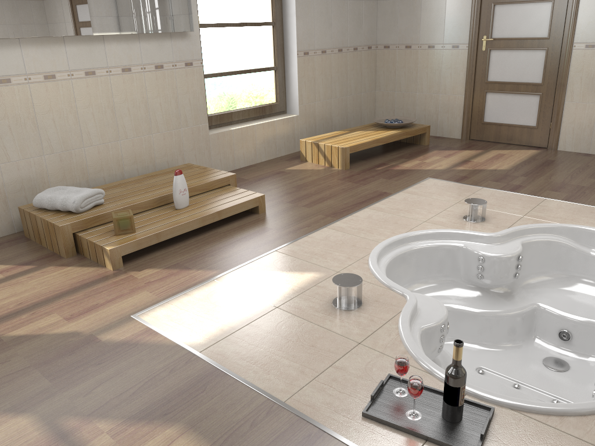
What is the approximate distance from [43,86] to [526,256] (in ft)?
11.5

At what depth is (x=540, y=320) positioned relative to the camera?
3289mm

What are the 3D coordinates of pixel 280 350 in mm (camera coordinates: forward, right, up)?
(2229, -74, -552)

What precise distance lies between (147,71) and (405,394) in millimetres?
3357

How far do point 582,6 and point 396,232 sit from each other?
3297mm

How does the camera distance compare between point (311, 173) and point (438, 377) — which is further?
point (311, 173)

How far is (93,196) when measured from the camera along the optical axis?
3.42 m

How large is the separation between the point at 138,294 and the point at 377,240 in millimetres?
1503

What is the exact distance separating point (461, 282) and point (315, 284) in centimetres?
117

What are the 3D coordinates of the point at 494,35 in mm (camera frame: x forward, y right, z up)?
(5545, 2123, 2016)

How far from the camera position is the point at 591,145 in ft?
17.1

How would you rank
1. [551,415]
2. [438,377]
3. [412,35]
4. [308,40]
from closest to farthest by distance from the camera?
[551,415] < [438,377] < [308,40] < [412,35]

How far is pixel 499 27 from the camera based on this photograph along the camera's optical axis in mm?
5483

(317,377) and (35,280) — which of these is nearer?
(317,377)

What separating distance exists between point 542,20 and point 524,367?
3.77 metres

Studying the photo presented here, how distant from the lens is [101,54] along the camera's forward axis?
387cm

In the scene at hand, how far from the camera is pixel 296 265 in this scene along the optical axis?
3.02 metres

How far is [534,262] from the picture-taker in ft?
11.3

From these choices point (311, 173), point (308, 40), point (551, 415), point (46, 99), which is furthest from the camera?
point (308, 40)

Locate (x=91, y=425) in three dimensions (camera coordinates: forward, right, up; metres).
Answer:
(1.84, -0.74, -0.72)

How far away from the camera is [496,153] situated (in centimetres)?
538

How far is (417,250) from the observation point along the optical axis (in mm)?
3344

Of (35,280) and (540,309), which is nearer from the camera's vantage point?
(35,280)
